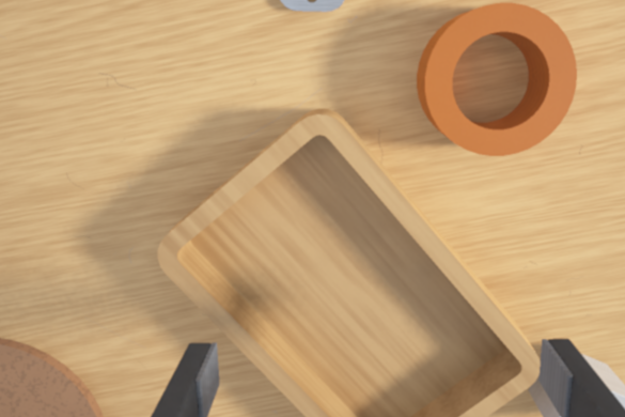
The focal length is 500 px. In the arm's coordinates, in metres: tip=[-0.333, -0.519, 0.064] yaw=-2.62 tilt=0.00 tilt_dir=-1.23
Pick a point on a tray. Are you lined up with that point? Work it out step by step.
Tray: pixel (348, 294)
Going straight down, the gripper lands at: (369, 287)
Offset right in the image ≈ -0.009 m
Offset up in the image ≈ -0.003 m
Image right, in the arm's axes = (cos(yaw), sin(yaw)) = (cos(-2.62), sin(-2.62)) = (-0.867, -0.498)
Image up, in the arm's axes = (-sin(yaw), cos(yaw)) = (0.498, -0.867)
Move = offset right * image right + offset up * image up = -0.009 * (-0.867, -0.498) + (-0.003) * (0.498, -0.867) = (0.006, 0.007) m
New position = tip + move = (-0.333, -0.519) + (0.006, 0.007) = (-0.327, -0.512) m
Distance to move = sqrt(0.006^2 + 0.007^2) = 0.009 m
Lined up (within 0.02 m)? 0.009 < 0.02, so yes
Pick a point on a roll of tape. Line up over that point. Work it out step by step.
Roll of tape: pixel (541, 88)
Going straight down, the gripper lands at: (369, 287)
Offset right in the image ≈ 0.058 m
Offset up in the image ≈ 0.077 m
Image right, in the arm's axes = (cos(yaw), sin(yaw)) = (cos(-2.62), sin(-2.62)) = (-0.867, -0.498)
Image up, in the arm's axes = (-sin(yaw), cos(yaw)) = (0.498, -0.867)
Move = offset right * image right + offset up * image up = 0.058 * (-0.867, -0.498) + 0.077 * (0.498, -0.867) = (-0.012, -0.096) m
New position = tip + move = (-0.333, -0.519) + (-0.012, -0.096) = (-0.345, -0.615) m
Distance to move = sqrt((-0.012)^2 + (-0.096)^2) = 0.097 m
Already lined up (within 0.02 m)? 0.097 >= 0.02, so no
